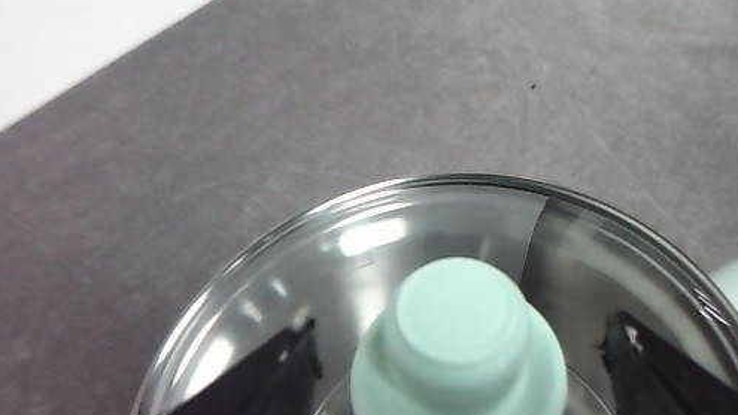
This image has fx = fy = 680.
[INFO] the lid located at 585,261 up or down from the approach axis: down
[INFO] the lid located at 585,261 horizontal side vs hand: right
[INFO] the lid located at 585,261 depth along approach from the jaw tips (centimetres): 8.5
